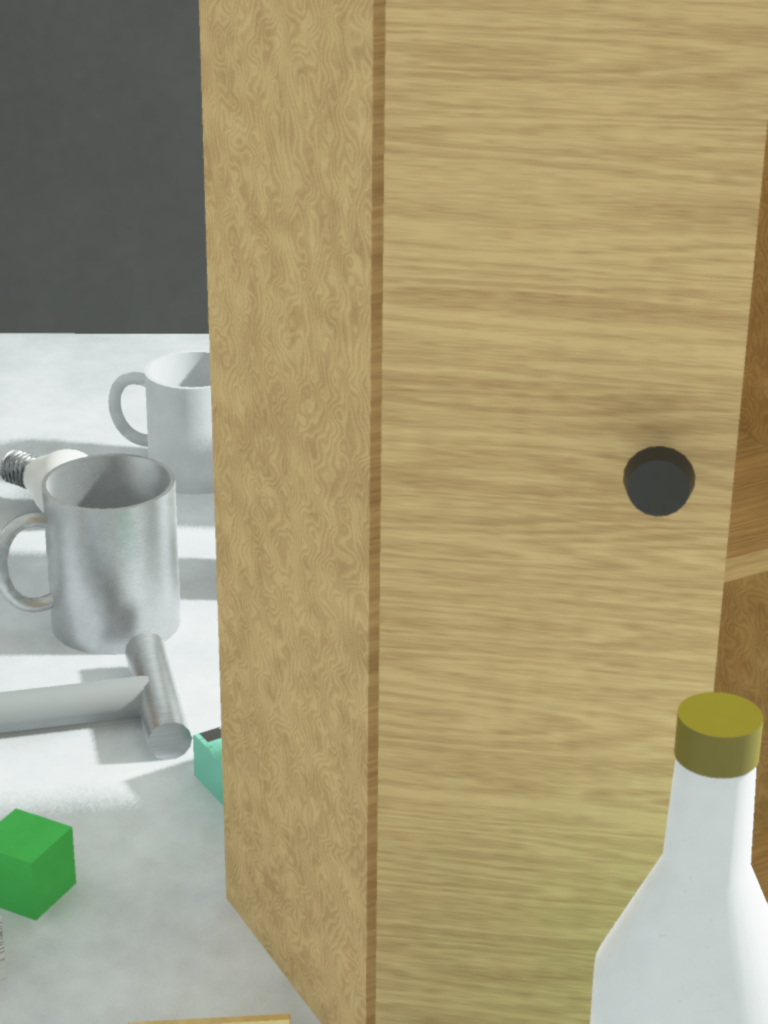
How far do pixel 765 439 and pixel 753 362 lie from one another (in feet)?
0.13

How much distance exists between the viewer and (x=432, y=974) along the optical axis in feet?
3.09

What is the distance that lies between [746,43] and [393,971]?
45.0cm

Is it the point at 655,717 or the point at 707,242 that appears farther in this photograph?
the point at 655,717

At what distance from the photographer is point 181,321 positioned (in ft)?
6.08

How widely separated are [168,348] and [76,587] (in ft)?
1.75

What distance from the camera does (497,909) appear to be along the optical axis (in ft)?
3.02

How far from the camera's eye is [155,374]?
1.58 metres

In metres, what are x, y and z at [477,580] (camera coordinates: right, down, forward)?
(0.039, 0.028, 0.848)

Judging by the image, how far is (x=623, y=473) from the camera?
31.32 inches

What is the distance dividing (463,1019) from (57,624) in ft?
1.66

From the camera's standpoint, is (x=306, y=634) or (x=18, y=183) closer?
(x=306, y=634)

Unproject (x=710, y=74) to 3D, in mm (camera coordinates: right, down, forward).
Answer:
(118, -158, 742)

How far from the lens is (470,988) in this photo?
94.2 cm

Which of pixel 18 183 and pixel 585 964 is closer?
pixel 585 964

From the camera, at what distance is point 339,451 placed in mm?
868

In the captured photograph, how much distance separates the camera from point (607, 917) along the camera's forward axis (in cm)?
91.3
